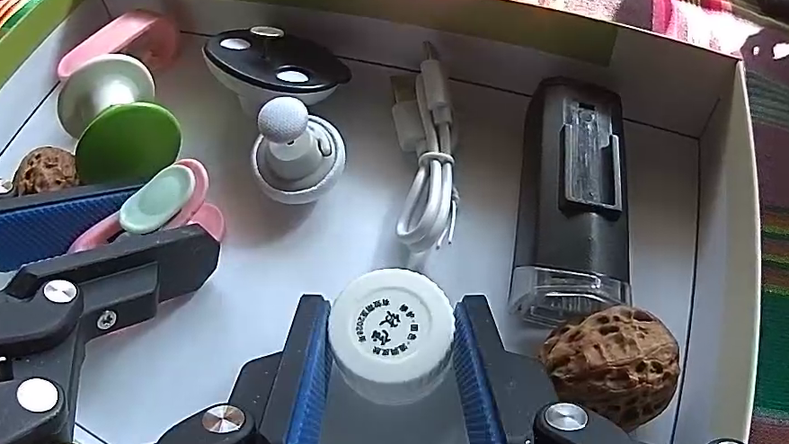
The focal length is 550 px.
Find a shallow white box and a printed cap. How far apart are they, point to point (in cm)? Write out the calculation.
Shallow white box: pixel (736, 200), depth ≈ 11.4 cm
Printed cap: pixel (391, 332), depth ≈ 11.1 cm
Difference across the image ≈ 8.7 cm
Depth difference = 11.4 - 11.1 = 0.3 cm
Distance = √(difference across the image² + depth difference²) = √(8.7² + 0.3²) = 8.7 cm
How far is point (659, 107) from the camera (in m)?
0.152
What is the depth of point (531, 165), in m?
0.138
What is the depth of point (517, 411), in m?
0.080
